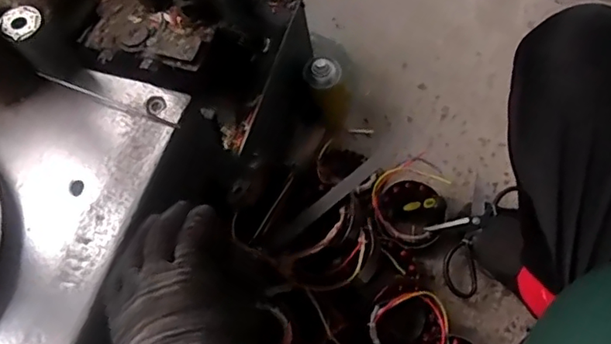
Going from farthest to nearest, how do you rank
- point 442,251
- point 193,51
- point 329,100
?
point 329,100, point 442,251, point 193,51

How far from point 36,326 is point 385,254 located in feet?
1.623

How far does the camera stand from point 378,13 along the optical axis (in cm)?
107.1

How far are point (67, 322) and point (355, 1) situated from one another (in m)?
0.818

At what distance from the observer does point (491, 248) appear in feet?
2.798

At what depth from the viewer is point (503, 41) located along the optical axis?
40.78 inches

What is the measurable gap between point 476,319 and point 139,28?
649 mm

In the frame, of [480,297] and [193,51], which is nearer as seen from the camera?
[193,51]

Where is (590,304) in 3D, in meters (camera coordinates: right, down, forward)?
(0.214, 0.099, 0.396)

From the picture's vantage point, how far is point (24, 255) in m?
0.511

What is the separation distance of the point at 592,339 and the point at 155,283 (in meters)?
0.311

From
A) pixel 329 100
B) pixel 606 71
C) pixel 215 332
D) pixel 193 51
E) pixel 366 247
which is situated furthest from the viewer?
pixel 329 100

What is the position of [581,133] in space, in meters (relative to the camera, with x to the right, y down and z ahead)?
(0.274, -0.037, 0.513)

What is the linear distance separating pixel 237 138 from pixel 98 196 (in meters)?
0.245

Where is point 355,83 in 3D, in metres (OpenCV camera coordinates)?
(0.098, -0.168, 1.022)

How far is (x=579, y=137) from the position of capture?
20.30 inches

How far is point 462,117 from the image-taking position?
3.226 feet

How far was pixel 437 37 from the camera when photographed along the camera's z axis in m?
1.046

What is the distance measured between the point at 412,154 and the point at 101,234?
1.944ft

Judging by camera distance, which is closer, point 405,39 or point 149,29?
point 149,29

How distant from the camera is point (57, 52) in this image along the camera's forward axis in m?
0.563

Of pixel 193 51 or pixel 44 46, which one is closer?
pixel 44 46

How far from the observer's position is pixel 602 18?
1.583ft
